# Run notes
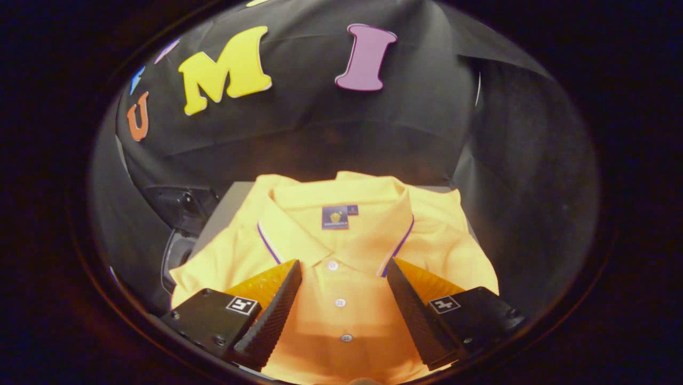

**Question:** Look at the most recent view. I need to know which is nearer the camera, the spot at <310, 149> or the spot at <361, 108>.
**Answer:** spot at <361, 108>

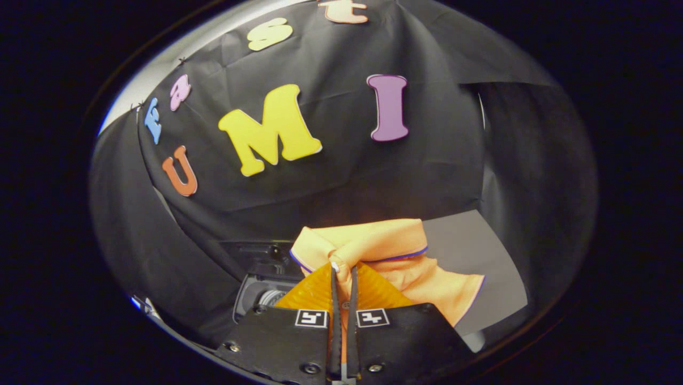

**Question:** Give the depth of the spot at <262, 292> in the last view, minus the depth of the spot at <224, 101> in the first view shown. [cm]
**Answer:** 17.0

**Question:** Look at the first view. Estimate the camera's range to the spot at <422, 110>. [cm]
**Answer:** 43.3

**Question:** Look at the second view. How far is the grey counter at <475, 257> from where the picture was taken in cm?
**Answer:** 45.2

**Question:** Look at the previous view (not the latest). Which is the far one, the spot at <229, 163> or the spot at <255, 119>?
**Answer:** spot at <229, 163>

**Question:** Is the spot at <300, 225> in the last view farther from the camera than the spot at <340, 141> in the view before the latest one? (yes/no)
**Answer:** Yes.

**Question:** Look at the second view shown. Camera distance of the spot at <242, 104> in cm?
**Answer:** 45.4

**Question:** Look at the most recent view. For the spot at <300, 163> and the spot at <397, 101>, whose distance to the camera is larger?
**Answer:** spot at <300, 163>

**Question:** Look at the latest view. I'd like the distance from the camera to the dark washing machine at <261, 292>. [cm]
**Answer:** 52.4

